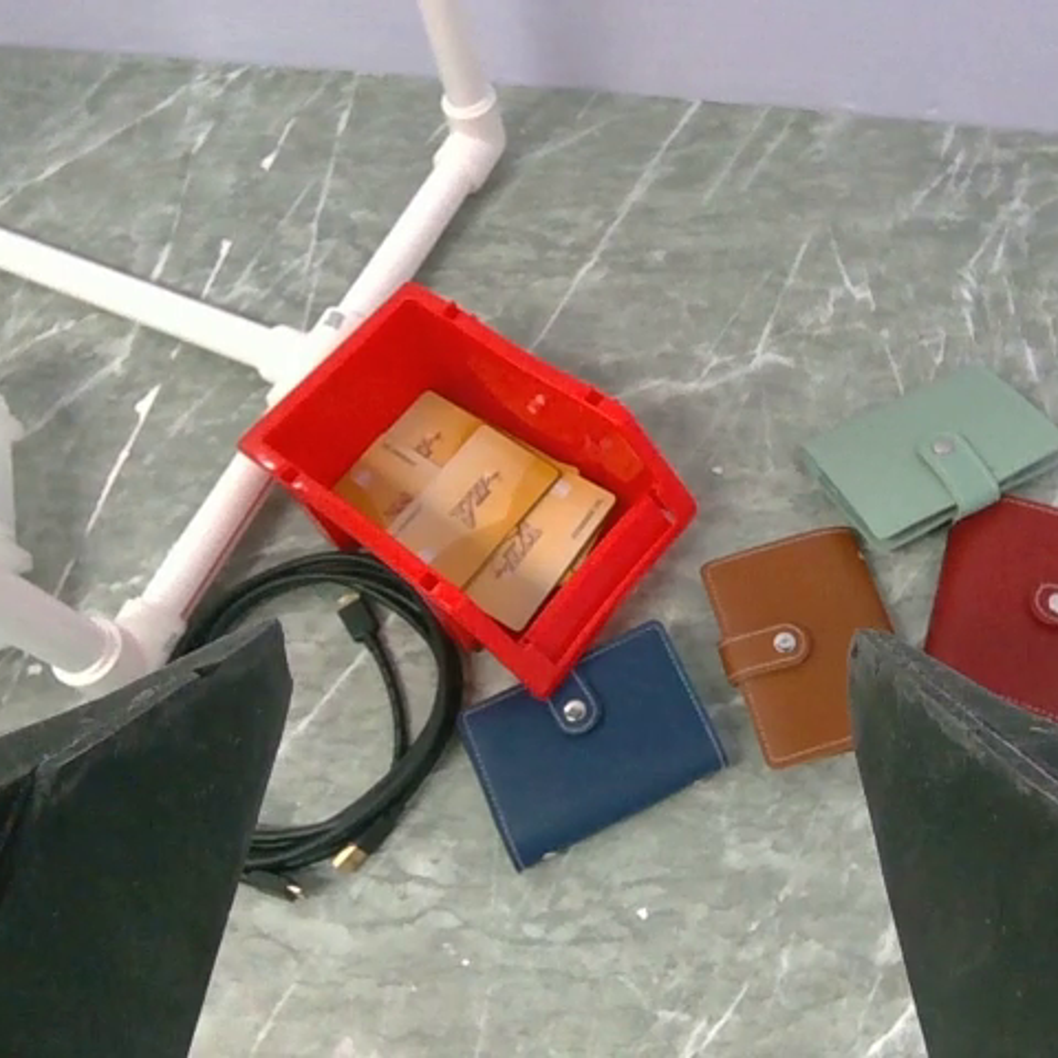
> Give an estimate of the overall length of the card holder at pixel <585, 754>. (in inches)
I'd put the card holder at pixel <585, 754> at 4.0 in.
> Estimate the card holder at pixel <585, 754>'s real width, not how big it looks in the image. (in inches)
2.5 in wide.
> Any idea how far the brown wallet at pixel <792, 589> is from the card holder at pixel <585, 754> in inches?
My estimate is 4.9 in.
